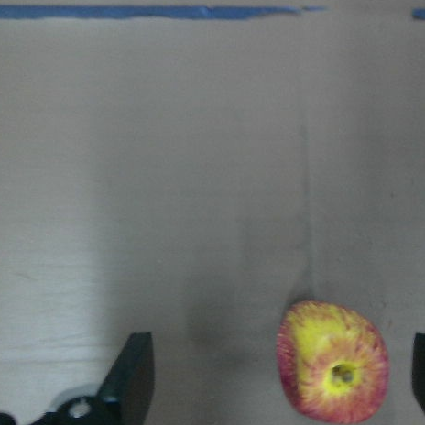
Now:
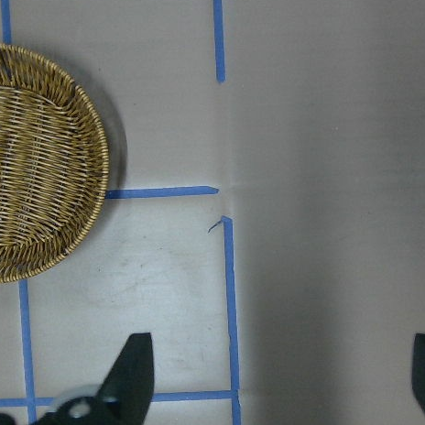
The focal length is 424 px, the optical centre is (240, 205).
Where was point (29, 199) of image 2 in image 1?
out of view
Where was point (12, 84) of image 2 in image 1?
out of view
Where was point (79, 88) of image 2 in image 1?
out of view
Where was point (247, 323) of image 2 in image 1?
out of view
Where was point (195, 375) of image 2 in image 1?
out of view
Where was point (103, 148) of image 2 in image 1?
out of view
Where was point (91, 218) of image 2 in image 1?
out of view
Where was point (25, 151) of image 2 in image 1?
out of view
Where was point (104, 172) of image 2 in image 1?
out of view
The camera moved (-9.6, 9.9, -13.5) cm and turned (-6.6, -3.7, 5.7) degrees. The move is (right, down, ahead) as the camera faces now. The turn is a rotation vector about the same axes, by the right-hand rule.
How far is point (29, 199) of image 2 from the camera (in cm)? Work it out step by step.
In image 1: out of view, so can't triangulate
Depth by eye ≈ 47.7 cm
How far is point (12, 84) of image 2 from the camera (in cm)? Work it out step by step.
In image 1: out of view, so can't triangulate
Depth by eye ≈ 46.9 cm
